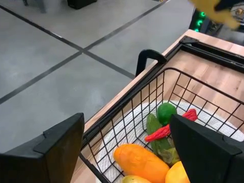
Aiming the tool tip at the orange mango located at (142, 160) without moving forward requires 3.8 centimeters to the right and 16.0 centimeters down.
The fingertips would come level with the orange mango located at (142, 160) after a forward move of 14.1 centimeters.
